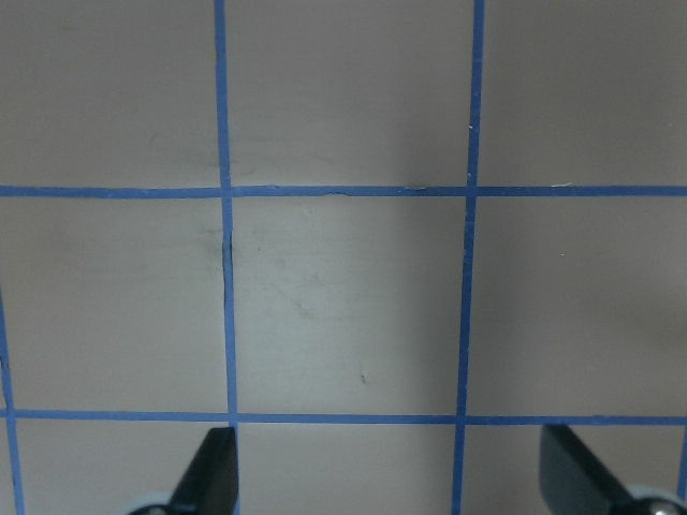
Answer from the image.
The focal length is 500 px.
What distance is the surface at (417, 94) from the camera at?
About 19 inches.
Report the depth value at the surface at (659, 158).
Looks like 19 inches.
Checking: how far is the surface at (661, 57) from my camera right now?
Estimated at 18 inches.
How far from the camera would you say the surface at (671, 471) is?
Estimated at 21 inches.
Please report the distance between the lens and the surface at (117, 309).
Roughly 20 inches.
